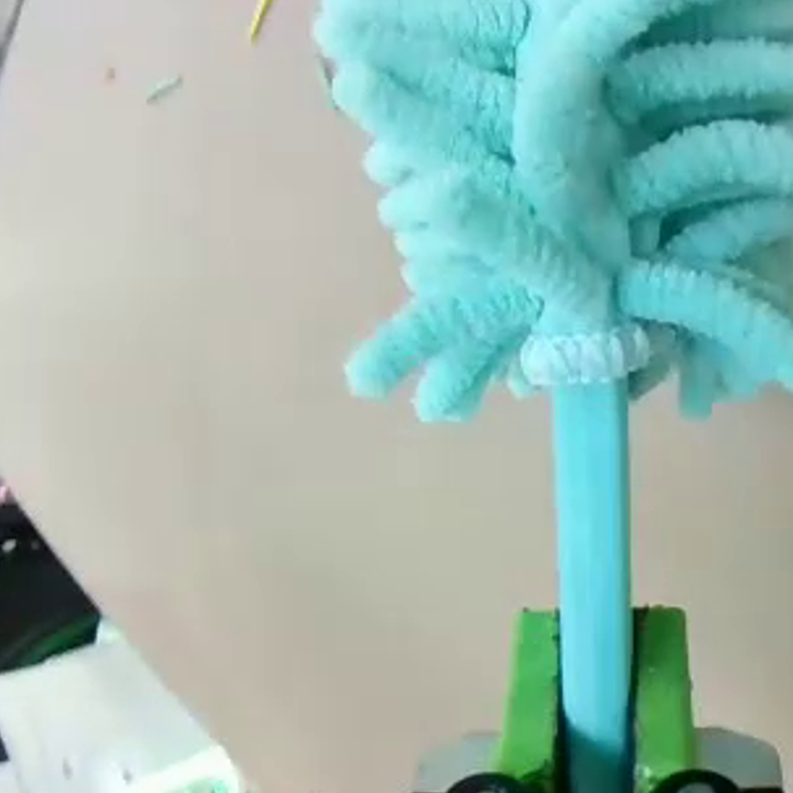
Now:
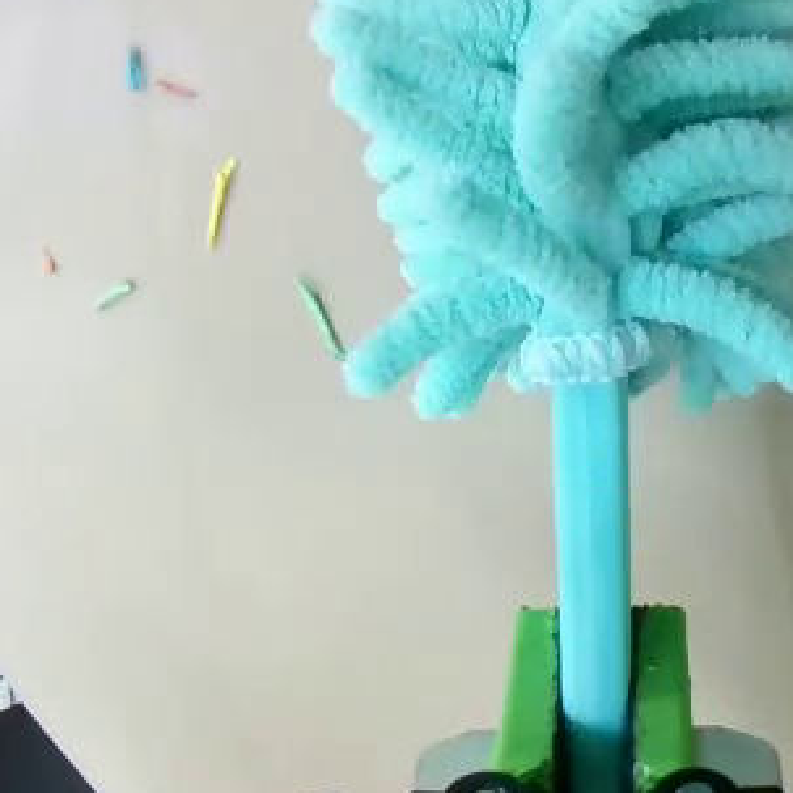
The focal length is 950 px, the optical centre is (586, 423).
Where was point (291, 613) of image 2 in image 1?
[271, 337]
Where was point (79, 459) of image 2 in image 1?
[107, 236]
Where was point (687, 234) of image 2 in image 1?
moved
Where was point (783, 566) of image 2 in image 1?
hidden
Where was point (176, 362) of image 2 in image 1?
[210, 140]
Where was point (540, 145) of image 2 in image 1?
moved
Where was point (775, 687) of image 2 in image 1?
hidden
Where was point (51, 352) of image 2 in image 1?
[98, 148]
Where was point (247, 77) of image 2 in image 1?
out of view
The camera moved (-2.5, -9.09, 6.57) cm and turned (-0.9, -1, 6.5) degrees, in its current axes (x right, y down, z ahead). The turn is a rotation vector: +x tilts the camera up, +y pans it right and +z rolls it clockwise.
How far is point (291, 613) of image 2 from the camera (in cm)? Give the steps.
Same point in image 1: (271, 337)
Lens distortion: too large to triangulate
Estimated depth ≈ 30.7 cm
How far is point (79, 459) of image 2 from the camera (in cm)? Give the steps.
Same point in image 1: (107, 236)
Lens distortion: too large to triangulate
Estimated depth ≈ 37.7 cm
